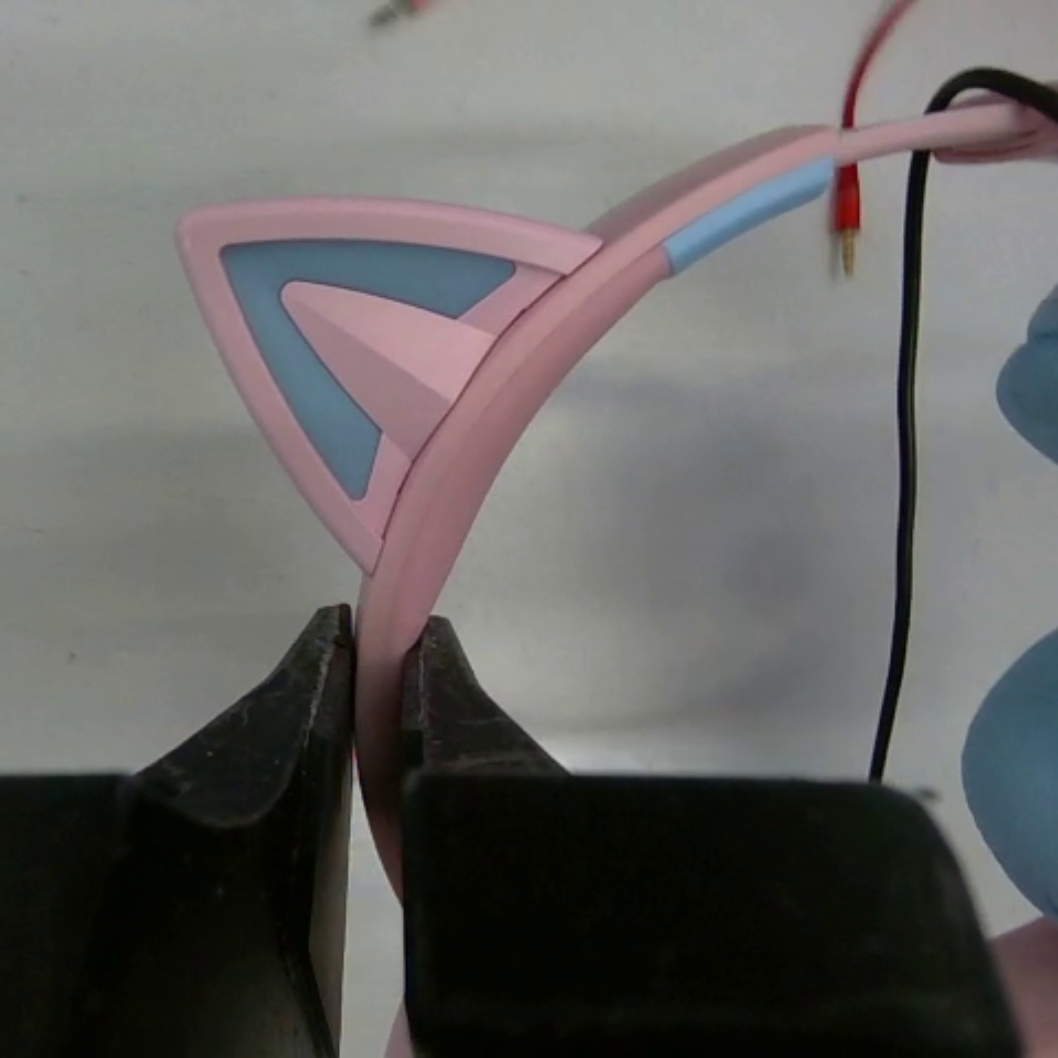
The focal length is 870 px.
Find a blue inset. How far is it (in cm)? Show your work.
Location: (801, 186)
Edges: (668, 256), (835, 165)
Size in the image = √((835 - 668)² + (256 - 165)²) = 190 px
Actual size ≈ 2.3 cm
Distance from the camera = focal length × actual size / size in the image = 870 × 2.3 / 190 = 10.5 cm
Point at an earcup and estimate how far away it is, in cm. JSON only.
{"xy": [1050, 765], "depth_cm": 16.0}
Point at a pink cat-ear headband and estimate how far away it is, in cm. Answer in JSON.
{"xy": [395, 336], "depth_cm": 11.1}
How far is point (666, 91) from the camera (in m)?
0.275
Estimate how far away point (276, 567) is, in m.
0.270
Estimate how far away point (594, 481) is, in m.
0.278
